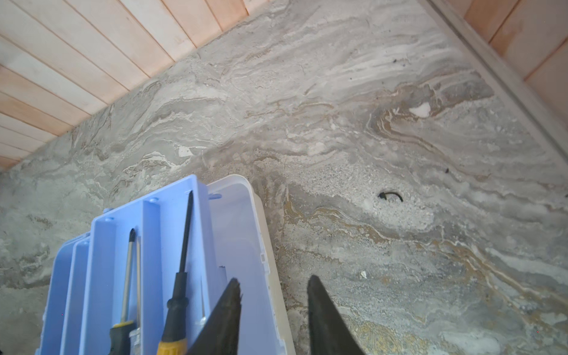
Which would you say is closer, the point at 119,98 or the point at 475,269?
the point at 475,269

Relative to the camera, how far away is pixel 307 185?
0.893ft

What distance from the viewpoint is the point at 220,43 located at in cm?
40.1

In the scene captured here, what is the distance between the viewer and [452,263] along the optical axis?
210 millimetres

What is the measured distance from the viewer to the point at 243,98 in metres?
0.344

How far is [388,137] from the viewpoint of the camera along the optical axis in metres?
0.259

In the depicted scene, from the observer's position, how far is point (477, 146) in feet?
0.755

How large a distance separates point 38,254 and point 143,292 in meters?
0.487

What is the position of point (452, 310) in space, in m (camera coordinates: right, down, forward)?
(0.154, 0.115, 0.201)

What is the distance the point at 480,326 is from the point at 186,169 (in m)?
0.395

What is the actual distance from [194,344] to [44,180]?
709 mm

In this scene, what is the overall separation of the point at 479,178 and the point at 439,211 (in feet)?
0.162

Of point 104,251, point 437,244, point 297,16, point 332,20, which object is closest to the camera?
point 104,251

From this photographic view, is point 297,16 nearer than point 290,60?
No

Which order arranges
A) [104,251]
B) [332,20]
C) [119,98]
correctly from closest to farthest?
[104,251] → [332,20] → [119,98]

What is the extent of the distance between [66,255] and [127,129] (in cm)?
25.9

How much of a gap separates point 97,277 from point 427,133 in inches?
14.70

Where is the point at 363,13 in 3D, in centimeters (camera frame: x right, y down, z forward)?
(12.2, -23.7, 31.8)

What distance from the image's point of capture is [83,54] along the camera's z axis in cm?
39.6

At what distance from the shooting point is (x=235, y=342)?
0.249 ft

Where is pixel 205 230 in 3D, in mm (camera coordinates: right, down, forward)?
(-66, 41, 165)

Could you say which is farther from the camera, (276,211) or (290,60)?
(290,60)

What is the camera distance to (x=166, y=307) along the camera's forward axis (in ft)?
0.501
